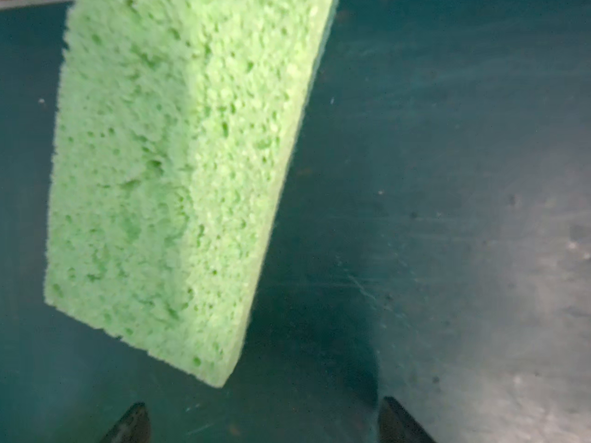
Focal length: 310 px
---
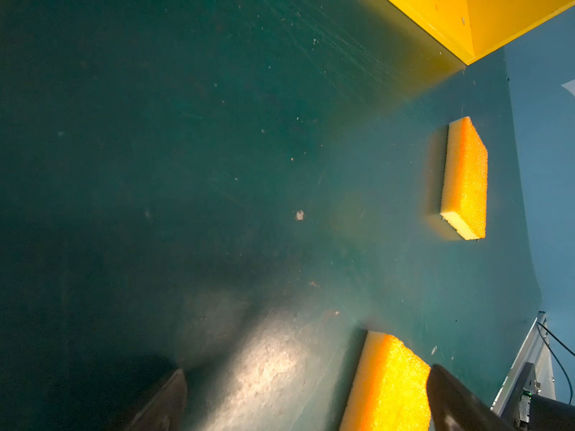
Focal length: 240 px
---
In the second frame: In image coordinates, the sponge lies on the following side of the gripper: right.
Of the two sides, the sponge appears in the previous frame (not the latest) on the left.
